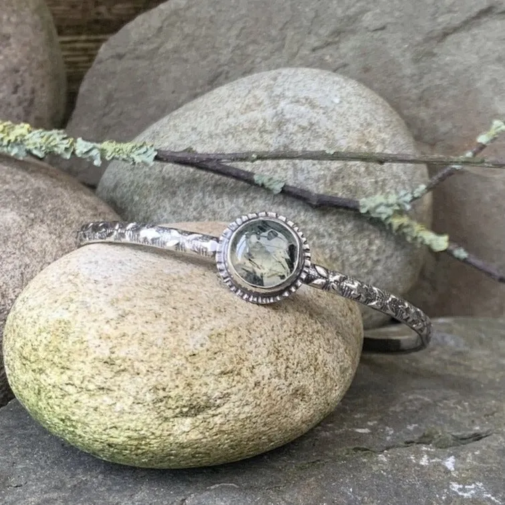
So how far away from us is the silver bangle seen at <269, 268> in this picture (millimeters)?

156 mm

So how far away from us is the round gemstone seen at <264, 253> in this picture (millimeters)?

156 mm

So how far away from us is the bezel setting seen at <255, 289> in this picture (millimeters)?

155 mm

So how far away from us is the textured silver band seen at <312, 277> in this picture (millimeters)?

158 mm

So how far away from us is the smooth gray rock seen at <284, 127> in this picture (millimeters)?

195 mm

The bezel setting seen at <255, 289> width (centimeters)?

1.5 cm

